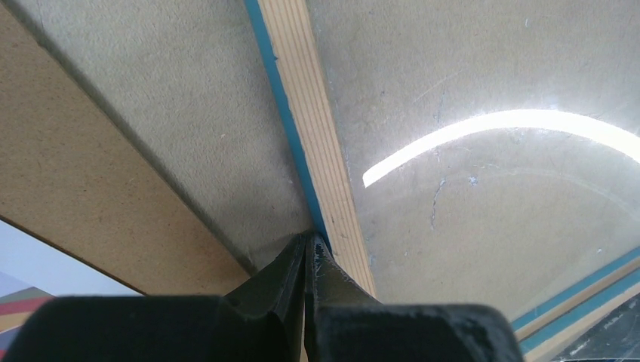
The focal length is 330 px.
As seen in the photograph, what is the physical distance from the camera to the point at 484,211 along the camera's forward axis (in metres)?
0.189

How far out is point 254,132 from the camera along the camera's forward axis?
12.5cm

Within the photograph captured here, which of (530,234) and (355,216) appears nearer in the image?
(355,216)

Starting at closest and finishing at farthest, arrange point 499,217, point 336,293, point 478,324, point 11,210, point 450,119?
point 478,324 → point 336,293 → point 11,210 → point 450,119 → point 499,217

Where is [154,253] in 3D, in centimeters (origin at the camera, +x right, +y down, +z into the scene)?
(-6.5, 2.7, 12.4)

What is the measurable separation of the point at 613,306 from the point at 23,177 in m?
0.425

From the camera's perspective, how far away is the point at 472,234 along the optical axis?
19.2 centimetres

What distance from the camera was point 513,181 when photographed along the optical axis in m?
0.189

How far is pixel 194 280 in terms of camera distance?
13.4 cm

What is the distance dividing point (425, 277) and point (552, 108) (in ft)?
0.393

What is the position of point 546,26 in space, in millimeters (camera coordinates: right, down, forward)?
(110, -78, 159)

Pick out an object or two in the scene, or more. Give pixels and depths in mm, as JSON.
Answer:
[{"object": "brown backing board", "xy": [68, 173], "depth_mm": 104}]

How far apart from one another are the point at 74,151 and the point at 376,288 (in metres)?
0.149

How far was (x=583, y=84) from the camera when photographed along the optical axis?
0.183 metres

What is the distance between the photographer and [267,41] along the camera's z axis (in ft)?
0.359

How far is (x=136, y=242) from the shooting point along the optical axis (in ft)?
0.393

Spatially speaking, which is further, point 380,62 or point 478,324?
point 380,62

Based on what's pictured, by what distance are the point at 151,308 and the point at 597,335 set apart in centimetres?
40.9
